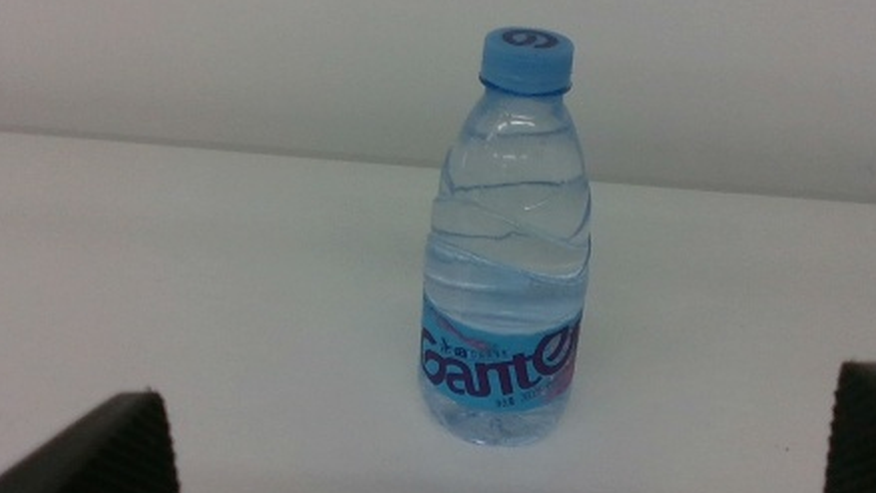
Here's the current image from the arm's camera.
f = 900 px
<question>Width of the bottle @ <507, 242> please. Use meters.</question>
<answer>Looks like 0.060 meters.</answer>
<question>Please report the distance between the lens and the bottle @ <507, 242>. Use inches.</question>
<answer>Estimated at 13.0 inches.</answer>
